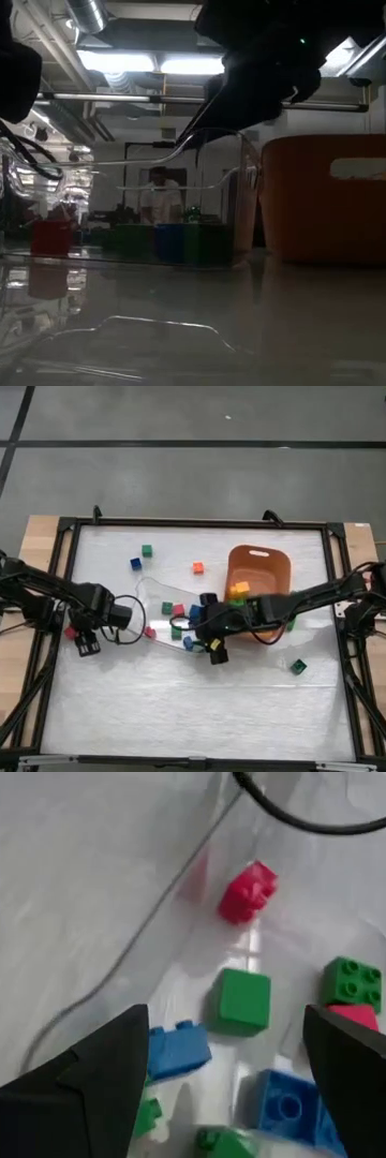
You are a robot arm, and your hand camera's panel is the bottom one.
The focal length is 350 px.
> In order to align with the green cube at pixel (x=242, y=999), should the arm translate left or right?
right
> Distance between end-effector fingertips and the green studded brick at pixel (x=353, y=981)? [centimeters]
15.2
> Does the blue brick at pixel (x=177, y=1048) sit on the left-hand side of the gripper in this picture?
Yes.
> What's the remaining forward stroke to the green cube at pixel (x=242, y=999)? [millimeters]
90
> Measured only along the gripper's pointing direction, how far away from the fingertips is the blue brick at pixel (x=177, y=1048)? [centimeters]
5.7
